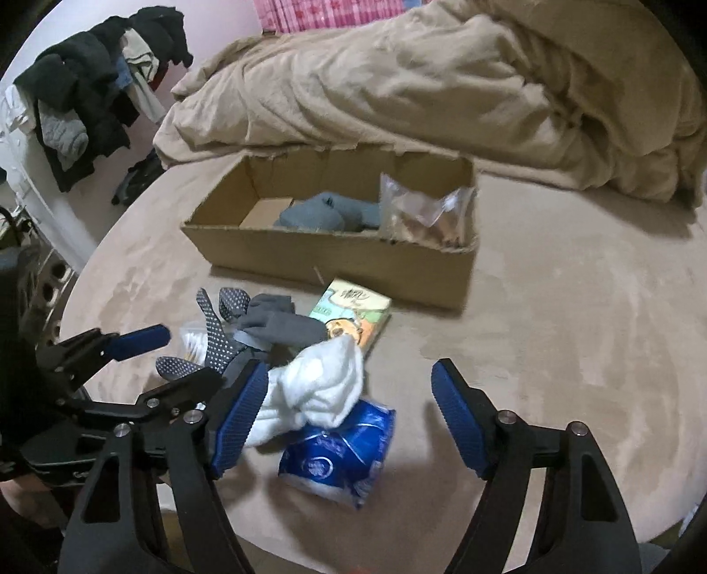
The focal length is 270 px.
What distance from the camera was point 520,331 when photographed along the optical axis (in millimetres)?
176

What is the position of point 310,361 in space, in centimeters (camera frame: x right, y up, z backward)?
(-1.9, -3.5, -12.9)

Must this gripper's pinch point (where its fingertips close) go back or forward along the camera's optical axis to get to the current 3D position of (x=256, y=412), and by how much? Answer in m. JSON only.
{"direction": "back", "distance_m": 0.034}

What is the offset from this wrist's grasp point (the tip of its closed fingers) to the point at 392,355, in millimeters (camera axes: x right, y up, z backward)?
(29, -10, -56)

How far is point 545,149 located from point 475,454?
14.56 inches

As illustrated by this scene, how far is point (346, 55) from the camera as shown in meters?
0.293

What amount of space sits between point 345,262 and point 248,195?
19.3 centimetres

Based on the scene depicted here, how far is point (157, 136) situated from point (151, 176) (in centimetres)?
77.3

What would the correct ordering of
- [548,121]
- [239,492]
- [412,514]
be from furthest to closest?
[548,121]
[239,492]
[412,514]

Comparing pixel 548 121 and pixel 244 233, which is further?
pixel 548 121

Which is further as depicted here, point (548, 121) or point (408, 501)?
point (548, 121)

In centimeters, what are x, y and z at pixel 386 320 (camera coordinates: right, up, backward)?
(2.8, -2.3, -20.2)

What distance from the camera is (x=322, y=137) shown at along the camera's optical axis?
0.367 metres

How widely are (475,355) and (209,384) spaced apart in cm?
17.4

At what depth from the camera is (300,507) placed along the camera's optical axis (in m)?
0.137

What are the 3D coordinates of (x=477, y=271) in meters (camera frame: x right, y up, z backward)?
(0.110, 0.016, -0.216)

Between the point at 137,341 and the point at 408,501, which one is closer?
the point at 408,501

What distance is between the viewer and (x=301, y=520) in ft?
0.433

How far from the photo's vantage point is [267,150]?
441 millimetres

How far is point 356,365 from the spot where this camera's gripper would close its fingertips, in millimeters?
14

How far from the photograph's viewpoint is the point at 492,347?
174mm

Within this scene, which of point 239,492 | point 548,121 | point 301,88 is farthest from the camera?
point 301,88

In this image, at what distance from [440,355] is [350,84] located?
0.352m

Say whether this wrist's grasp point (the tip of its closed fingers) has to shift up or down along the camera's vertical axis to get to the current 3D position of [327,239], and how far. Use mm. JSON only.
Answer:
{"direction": "up", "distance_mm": 68}

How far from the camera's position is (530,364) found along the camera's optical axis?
16.0 cm

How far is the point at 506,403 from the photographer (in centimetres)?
15.0

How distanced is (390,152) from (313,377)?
205mm
